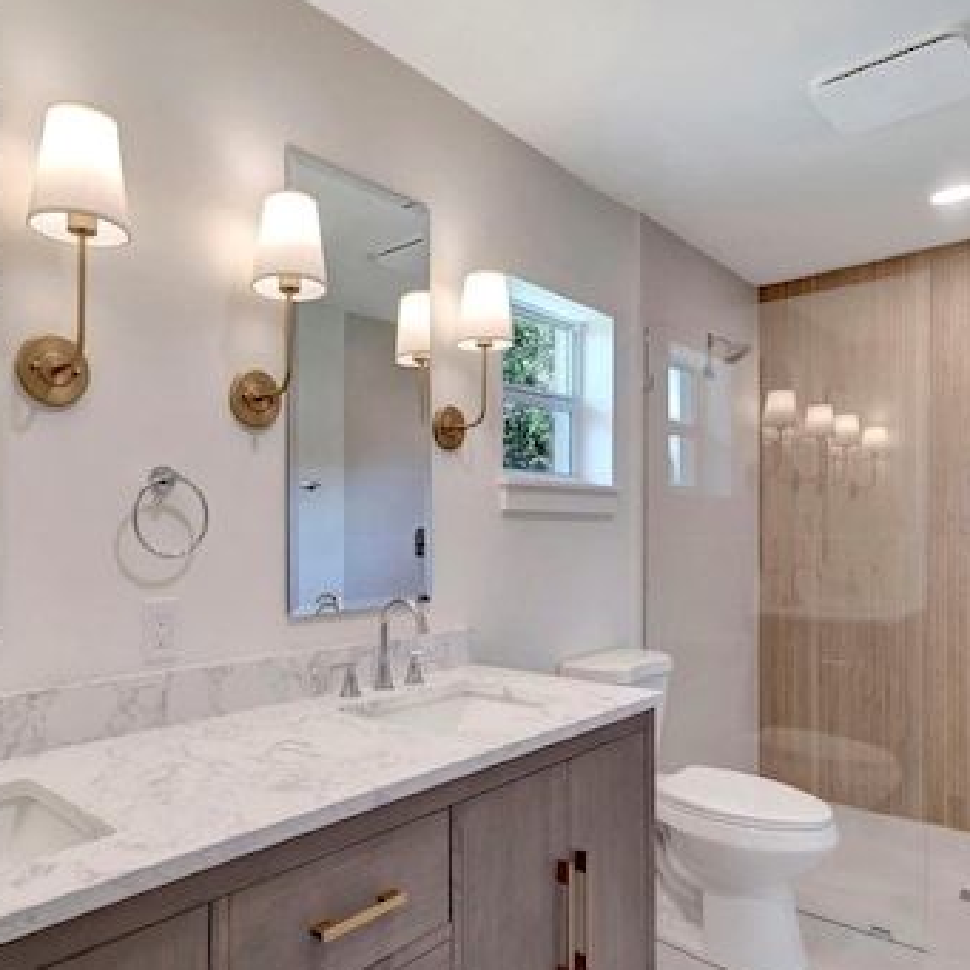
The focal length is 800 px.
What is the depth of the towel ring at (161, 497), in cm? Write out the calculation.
Edge pixels: (168, 465), (168, 560)
Real size ≈ 18.4 cm
Size in the image = 560 - 465 = 95 px
Depth = focal length × real size / size in the image = 800 × 18.4 / 95 = 154.9 cm
